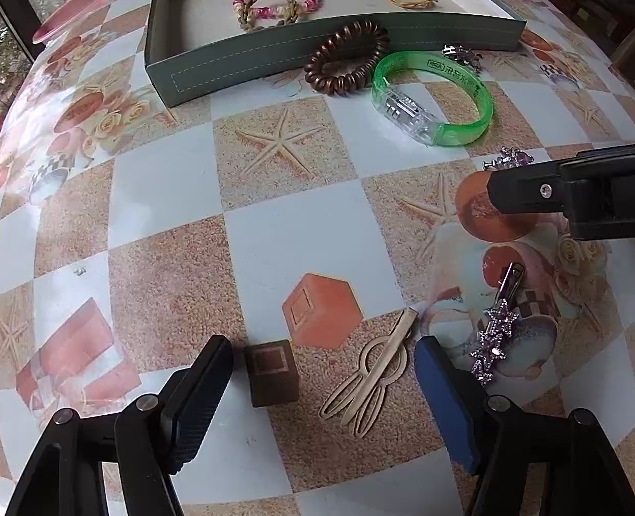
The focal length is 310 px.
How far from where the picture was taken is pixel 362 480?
10.3 centimetres

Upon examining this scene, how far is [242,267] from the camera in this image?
0.437ft

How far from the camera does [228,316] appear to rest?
4.98 inches

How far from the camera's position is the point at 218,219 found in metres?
0.141

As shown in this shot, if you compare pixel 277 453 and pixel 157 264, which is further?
pixel 157 264

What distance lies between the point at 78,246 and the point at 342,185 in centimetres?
14.8

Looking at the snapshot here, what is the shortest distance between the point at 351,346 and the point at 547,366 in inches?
3.87

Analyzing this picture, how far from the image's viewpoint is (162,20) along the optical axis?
19.1 centimetres

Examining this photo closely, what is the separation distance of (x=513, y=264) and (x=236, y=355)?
12.8 cm

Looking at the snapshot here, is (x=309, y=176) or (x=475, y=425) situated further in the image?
(x=309, y=176)

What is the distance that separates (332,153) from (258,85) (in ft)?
0.238

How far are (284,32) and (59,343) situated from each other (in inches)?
8.35

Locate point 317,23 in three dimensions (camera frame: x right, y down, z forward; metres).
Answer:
(-0.001, -0.136, 0.145)

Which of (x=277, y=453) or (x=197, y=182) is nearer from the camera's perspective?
(x=277, y=453)

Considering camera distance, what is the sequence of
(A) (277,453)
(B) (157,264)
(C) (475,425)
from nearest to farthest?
(C) (475,425) < (A) (277,453) < (B) (157,264)

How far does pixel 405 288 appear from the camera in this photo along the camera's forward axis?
130 mm

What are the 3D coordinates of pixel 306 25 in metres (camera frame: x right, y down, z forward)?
(-0.007, -0.134, 0.144)

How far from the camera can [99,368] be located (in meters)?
0.118

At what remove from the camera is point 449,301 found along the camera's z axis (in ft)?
0.417

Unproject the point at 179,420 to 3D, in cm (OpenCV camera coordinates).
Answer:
(-3.6, 4.3, 6.9)

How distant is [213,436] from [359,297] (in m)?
0.085

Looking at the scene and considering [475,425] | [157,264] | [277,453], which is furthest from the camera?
[157,264]

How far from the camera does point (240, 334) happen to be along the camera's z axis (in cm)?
12.4
